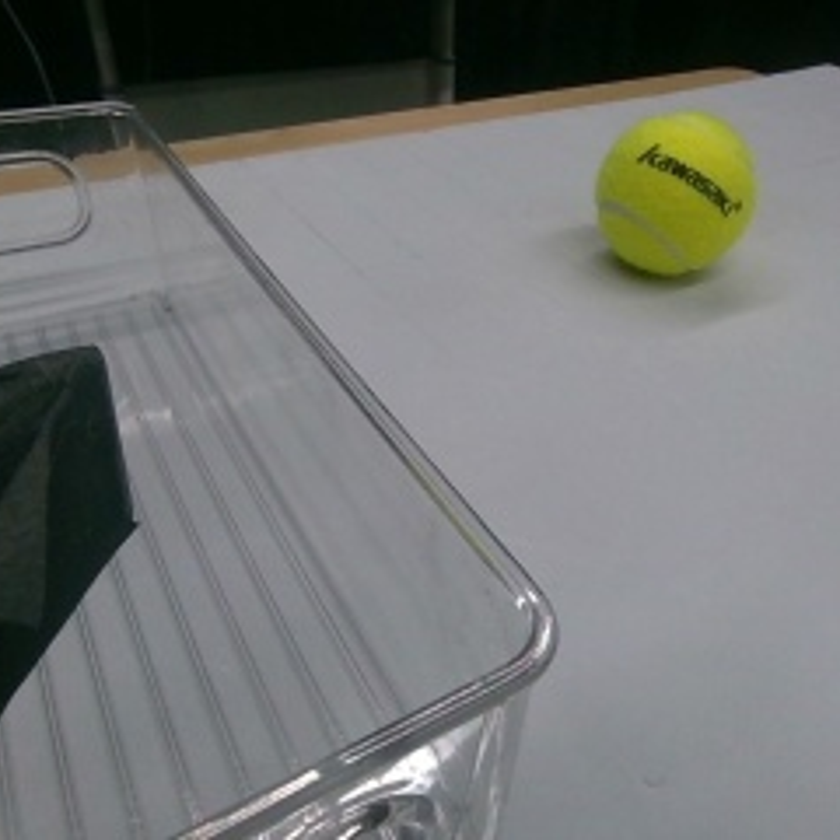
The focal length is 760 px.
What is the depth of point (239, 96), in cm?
160.7
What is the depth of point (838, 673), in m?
0.181
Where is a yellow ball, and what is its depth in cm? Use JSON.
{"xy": [673, 187], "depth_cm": 29.7}
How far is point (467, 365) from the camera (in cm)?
27.6
